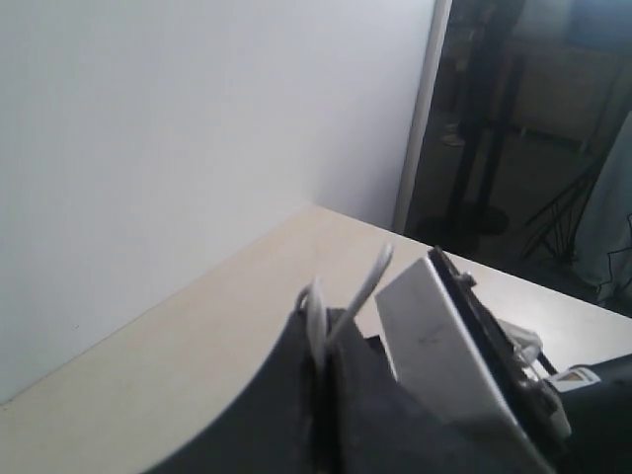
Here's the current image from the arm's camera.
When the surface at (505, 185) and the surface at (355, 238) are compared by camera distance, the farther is the surface at (505, 185).
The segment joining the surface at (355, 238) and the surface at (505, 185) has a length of 2.43 m.
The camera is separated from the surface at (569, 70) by 3.17 m.
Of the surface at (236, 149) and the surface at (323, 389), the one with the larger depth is the surface at (236, 149).
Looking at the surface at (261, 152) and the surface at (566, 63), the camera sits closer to the surface at (261, 152).
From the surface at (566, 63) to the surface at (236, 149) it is 3.11 m.
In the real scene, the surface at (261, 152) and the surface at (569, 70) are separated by 3.06 m, point to point.
